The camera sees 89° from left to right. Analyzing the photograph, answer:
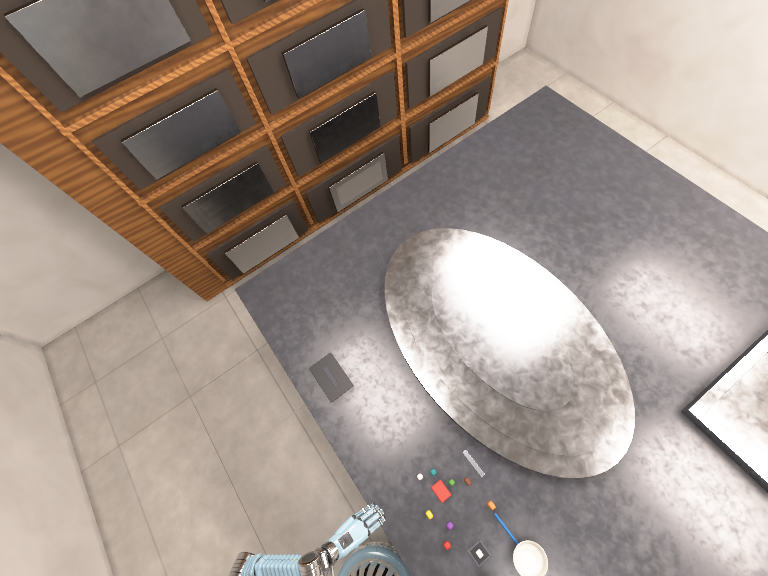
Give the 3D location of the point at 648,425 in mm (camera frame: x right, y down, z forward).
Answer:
(1202, 625, 1769)

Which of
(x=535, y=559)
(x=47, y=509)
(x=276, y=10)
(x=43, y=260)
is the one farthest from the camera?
(x=43, y=260)

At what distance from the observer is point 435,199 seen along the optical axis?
95.18 inches

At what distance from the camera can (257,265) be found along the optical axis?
3.361 m

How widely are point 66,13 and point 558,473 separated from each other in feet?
8.931

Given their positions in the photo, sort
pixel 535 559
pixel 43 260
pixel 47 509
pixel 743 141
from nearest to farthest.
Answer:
pixel 535 559, pixel 47 509, pixel 43 260, pixel 743 141

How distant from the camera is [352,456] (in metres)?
1.838

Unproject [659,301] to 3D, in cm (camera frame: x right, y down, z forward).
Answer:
(142.0, 7.0, 200.6)

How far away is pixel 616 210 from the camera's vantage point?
2.257 meters

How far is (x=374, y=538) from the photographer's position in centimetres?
249.2

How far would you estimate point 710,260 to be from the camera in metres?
2.072

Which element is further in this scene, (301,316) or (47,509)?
(47,509)

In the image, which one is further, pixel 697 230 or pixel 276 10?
pixel 697 230

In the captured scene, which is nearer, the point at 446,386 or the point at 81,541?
the point at 446,386

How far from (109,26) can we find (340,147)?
4.948 feet

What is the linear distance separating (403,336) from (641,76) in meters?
3.417

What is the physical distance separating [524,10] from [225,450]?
483.7 cm

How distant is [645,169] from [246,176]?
2.495m

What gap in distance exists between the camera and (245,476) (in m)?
2.725

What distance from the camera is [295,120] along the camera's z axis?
2.567 m

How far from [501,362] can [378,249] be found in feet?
3.086

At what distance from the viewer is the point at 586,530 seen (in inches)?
64.01

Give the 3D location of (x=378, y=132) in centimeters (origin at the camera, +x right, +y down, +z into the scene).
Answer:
(-4.4, -124.0, 310.4)
